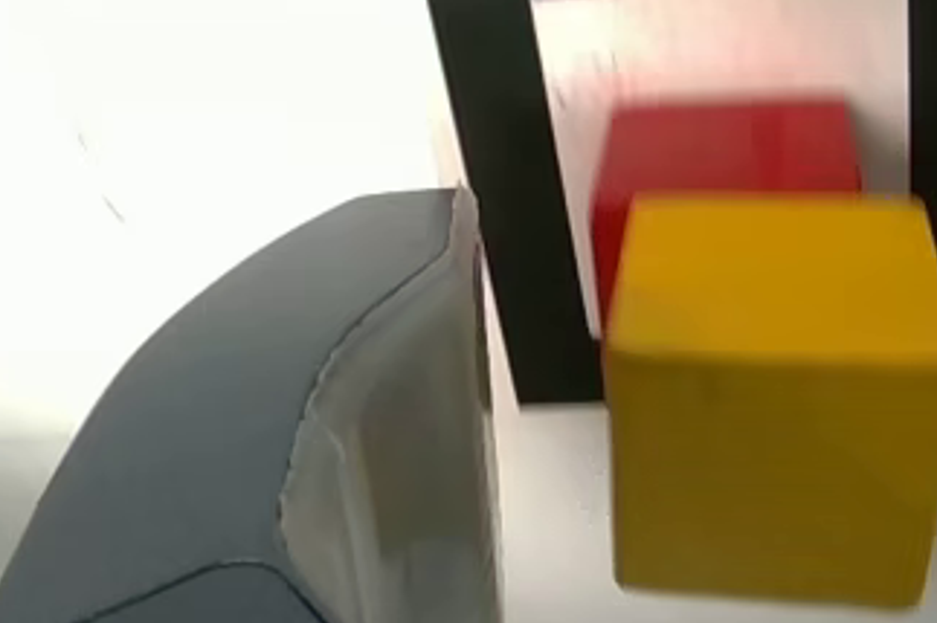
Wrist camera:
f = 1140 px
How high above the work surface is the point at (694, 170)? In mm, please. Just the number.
26

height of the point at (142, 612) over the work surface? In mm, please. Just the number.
146

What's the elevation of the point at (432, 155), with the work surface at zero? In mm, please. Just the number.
0

